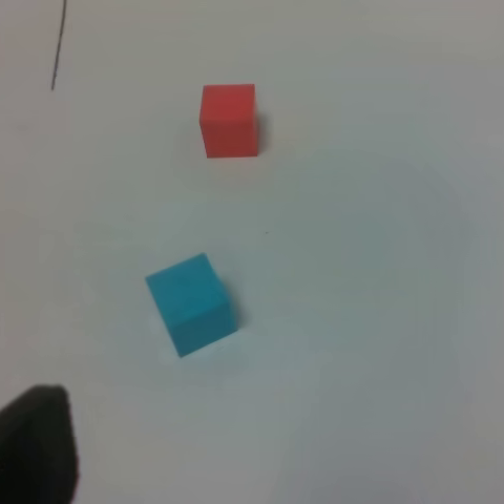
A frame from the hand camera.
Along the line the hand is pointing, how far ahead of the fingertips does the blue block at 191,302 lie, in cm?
23.9 centimetres

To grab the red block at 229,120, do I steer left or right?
left

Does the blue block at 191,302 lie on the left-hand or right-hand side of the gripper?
left

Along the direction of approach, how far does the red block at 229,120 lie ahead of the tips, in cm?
37.5 centimetres

